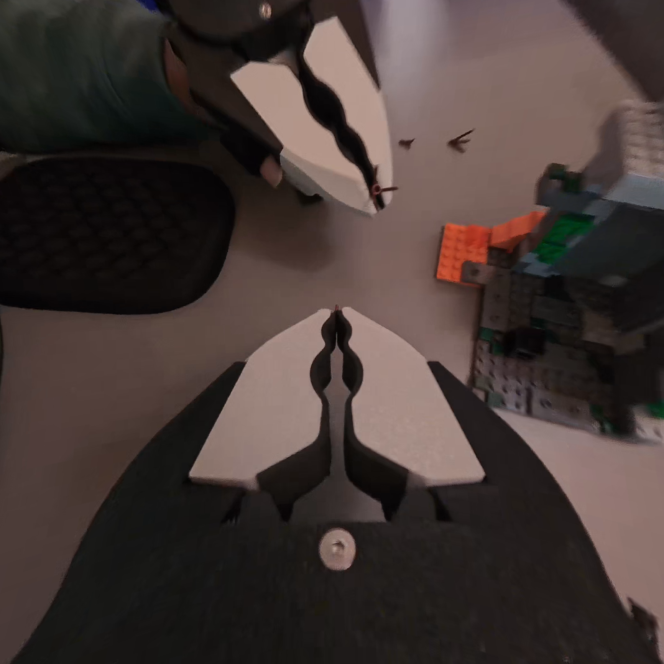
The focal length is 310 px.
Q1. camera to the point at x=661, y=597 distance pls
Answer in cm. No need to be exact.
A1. About 15cm.

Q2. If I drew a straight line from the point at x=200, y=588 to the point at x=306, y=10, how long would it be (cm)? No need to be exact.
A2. Roughly 23cm.

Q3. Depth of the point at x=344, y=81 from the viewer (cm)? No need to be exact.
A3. That's 15cm.

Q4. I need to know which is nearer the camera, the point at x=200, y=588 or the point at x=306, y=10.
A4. The point at x=200, y=588 is nearer.

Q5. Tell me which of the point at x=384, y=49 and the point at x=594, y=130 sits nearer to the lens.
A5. The point at x=594, y=130, it seems.

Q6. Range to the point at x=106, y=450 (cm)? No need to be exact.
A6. Estimated at 18cm.

